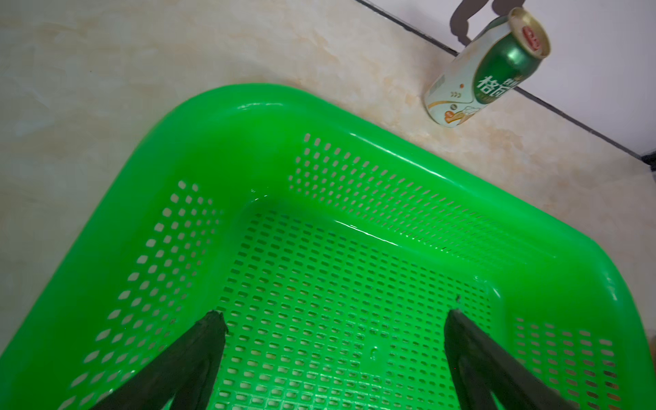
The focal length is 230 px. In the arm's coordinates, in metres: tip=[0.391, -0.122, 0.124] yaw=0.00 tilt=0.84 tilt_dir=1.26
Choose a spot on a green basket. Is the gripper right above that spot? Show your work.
Green basket: pixel (274, 214)
Going straight down, the gripper lands at: (287, 303)
Error right in the image ≈ -0.016 m
Error up in the image ≈ 0.068 m
Image right, in the arm's axes = (cos(yaw), sin(yaw)) = (cos(0.00), sin(0.00)) = (1.000, 0.000)
Image up, in the arm's axes = (-sin(yaw), cos(yaw)) = (0.000, 1.000)
Move = error right × image right + error up × image up = -0.016 × (1.000, 0.000) + 0.068 × (0.000, 1.000) = (-0.016, 0.068) m
Target = tip + move = (0.391, -0.122) + (-0.016, 0.068) = (0.375, -0.054) m
Distance to move = √((-0.016)² + 0.068²) = 0.070 m
Lined up (within 0.02 m)? 0.070 ≥ 0.02, so no
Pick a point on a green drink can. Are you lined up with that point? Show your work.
Green drink can: pixel (506, 52)
Going straight down, the gripper lands at: (287, 303)
Error right in the image ≈ 0.176 m
Error up in the image ≈ 0.205 m
Image right, in the arm's axes = (cos(yaw), sin(yaw)) = (cos(0.00), sin(0.00)) = (1.000, 0.000)
Image up, in the arm's axes = (-sin(yaw), cos(yaw)) = (0.000, 1.000)
Move = error right × image right + error up × image up = 0.176 × (1.000, 0.000) + 0.205 × (0.000, 1.000) = (0.176, 0.205) m
Target = tip + move = (0.391, -0.122) + (0.176, 0.205) = (0.567, 0.083) m
Distance to move = √(0.176² + 0.205²) = 0.270 m
Lined up (within 0.02 m)? 0.270 ≥ 0.02, so no
